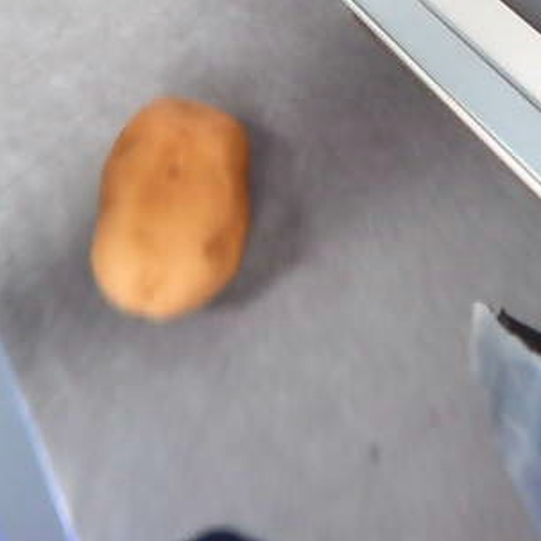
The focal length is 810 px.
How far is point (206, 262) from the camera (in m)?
0.305
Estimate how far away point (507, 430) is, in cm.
11.1
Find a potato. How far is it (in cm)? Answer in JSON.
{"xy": [171, 231], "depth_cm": 30.2}
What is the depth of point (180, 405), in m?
0.331
